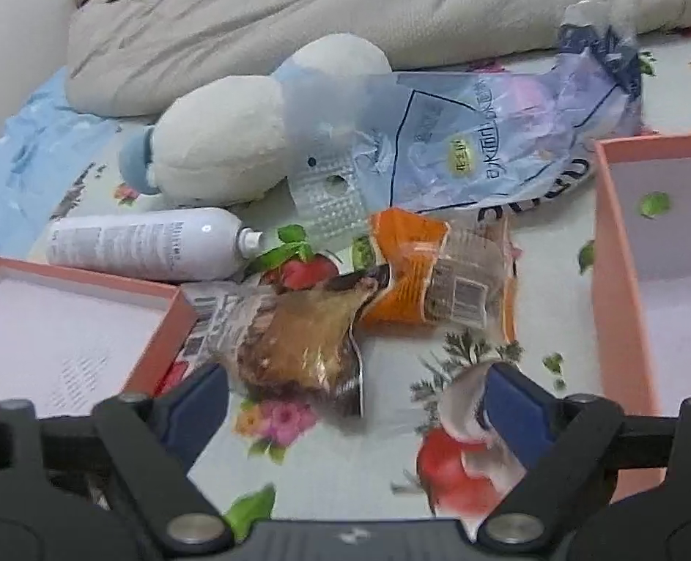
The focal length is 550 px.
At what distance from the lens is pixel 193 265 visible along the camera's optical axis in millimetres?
403

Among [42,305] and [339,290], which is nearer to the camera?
[339,290]

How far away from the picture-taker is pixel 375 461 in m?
0.302

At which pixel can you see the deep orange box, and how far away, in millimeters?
(627, 258), 203 millimeters

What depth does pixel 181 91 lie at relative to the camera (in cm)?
60.6

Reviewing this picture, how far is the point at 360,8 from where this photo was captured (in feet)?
1.705

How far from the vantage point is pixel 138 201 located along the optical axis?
0.550 meters

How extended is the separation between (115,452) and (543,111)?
1.322 ft

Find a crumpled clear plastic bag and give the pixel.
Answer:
(486, 132)

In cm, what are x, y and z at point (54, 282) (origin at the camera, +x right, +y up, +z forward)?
(-28.7, -0.6, 48.4)

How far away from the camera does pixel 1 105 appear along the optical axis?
4.338 feet

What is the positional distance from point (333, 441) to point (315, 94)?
26.8 cm

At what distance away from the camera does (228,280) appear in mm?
429

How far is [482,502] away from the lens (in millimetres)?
268

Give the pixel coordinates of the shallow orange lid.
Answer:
[54, 272]

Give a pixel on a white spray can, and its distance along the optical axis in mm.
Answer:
(143, 246), 414 mm

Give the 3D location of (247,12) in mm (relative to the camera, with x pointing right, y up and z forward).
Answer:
(-122, 326, 603)

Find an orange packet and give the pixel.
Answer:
(437,269)

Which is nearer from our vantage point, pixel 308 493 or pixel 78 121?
pixel 308 493

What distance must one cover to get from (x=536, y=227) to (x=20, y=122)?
0.918 meters

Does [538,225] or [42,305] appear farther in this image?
[42,305]

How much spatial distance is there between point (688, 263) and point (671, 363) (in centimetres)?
6.9
